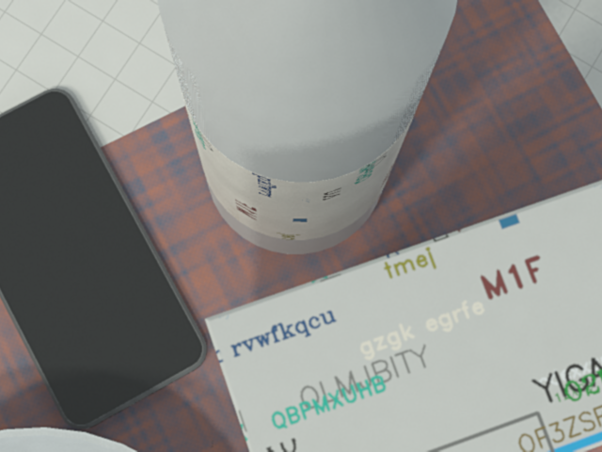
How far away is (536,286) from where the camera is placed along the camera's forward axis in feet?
0.73

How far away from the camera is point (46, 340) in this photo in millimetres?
526

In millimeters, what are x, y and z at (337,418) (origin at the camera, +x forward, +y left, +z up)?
(217, -7, -37)

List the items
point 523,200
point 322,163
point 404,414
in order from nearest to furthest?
point 404,414, point 322,163, point 523,200

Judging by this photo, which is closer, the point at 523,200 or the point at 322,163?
the point at 322,163

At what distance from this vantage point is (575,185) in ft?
1.81

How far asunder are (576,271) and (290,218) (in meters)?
0.24

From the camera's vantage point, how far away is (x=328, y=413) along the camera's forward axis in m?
0.22

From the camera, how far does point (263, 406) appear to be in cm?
21.7

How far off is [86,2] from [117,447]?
0.765 ft

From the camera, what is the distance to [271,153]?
1.171 feet

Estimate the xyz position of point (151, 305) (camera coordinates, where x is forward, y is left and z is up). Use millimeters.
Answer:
(530, 70, -38)

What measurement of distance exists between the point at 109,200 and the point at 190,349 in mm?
82

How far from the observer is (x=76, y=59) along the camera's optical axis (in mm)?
561

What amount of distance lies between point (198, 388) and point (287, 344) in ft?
1.05

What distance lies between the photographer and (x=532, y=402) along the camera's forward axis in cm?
21.8

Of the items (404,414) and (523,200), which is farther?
(523,200)

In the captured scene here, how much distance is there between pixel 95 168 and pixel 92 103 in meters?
0.04

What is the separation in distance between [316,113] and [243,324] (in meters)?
0.11

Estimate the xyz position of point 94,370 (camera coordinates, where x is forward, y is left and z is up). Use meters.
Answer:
(0.524, 0.096, -0.067)

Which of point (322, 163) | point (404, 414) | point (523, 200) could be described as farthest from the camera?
point (523, 200)

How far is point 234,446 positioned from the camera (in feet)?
1.73
